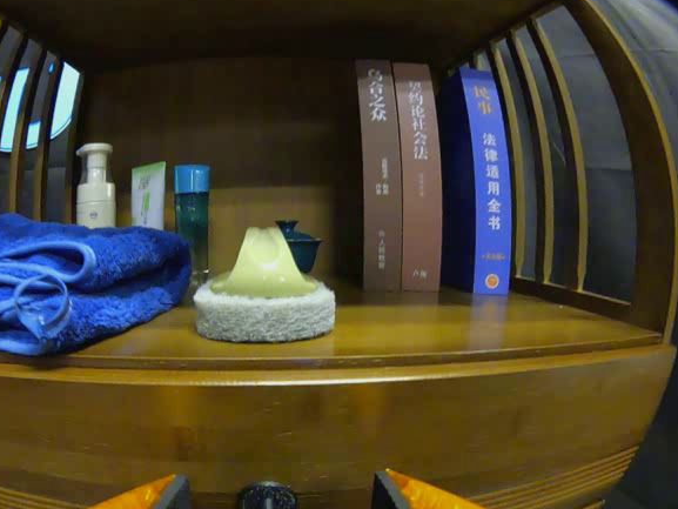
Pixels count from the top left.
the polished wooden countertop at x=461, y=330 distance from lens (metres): 0.202
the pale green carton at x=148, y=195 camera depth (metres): 0.372
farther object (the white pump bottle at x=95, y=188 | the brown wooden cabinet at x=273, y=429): white pump bottle
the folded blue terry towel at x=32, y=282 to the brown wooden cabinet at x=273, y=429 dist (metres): 0.129
